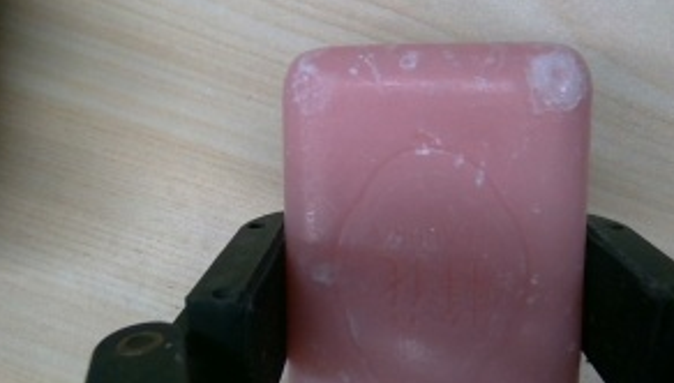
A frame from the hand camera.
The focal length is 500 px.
Q: How far does the camera sit from the spot at (222, 93)?
A: 143 mm.
Q: Depth check: which is nearer the camera, the spot at (128, 35) or the spot at (400, 273)?
A: The spot at (400, 273).
Q: How far away from the viewer does the spot at (208, 176) sit?
A: 146 mm.
Q: For this image, determine the depth of the spot at (111, 301).
A: 155 mm.
